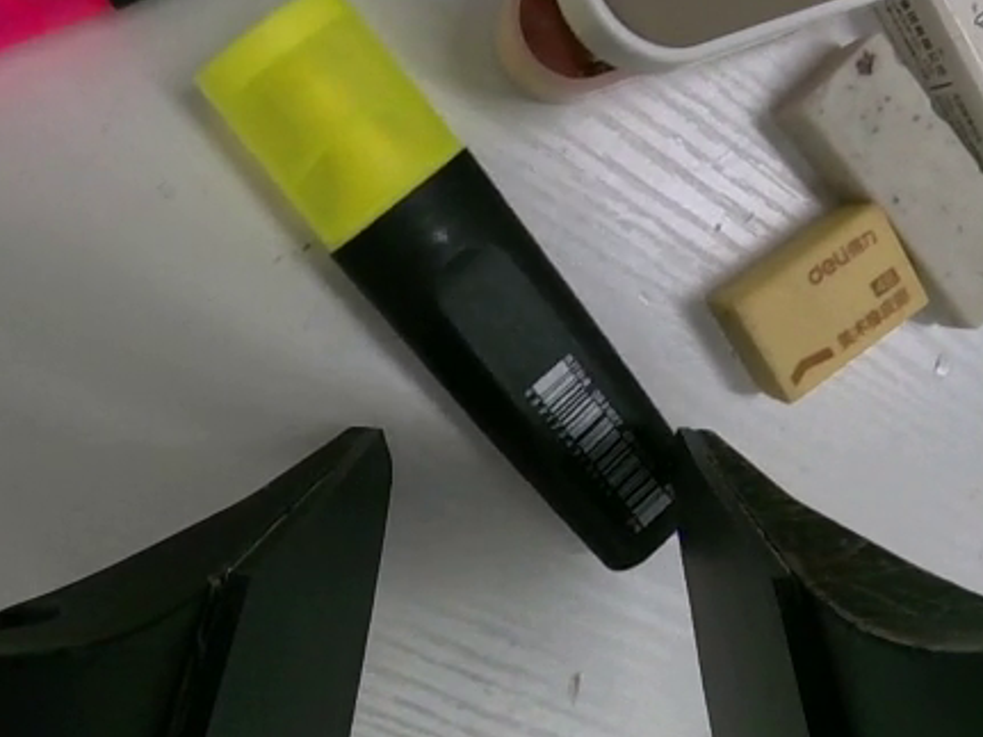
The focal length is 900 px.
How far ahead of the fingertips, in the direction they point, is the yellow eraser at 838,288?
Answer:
2.4 cm ahead.
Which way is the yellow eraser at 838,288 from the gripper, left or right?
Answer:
Right for the yellow eraser at 838,288.
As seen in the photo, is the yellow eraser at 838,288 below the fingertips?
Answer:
No.
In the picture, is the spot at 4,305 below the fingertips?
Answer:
No.
